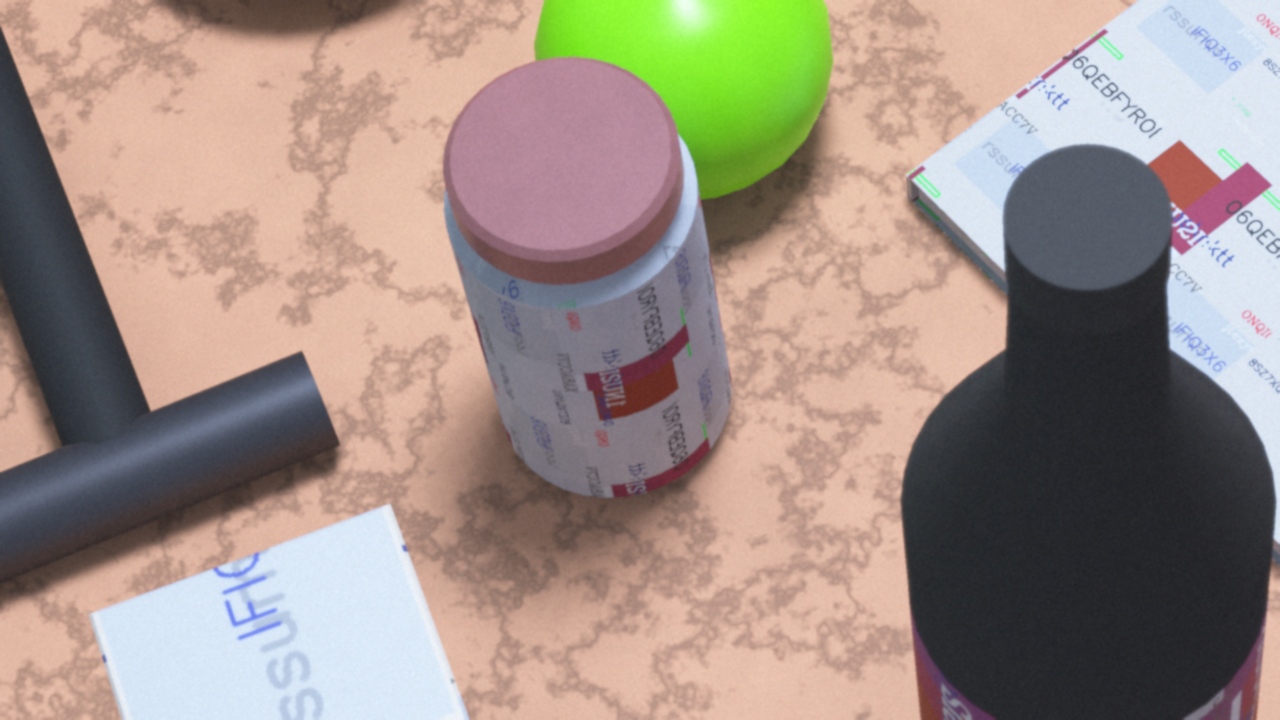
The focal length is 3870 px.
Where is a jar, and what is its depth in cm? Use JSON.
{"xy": [588, 275], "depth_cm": 90.2}
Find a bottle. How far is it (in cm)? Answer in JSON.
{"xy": [1088, 484], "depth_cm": 73.7}
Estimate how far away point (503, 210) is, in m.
0.901
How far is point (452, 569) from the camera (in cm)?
100.0
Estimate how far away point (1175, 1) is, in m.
1.045
